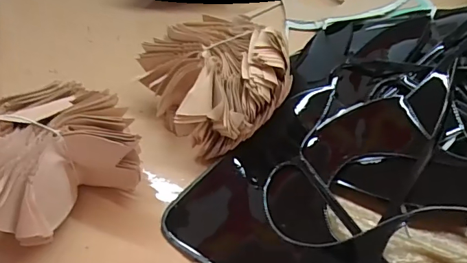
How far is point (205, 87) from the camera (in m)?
0.42
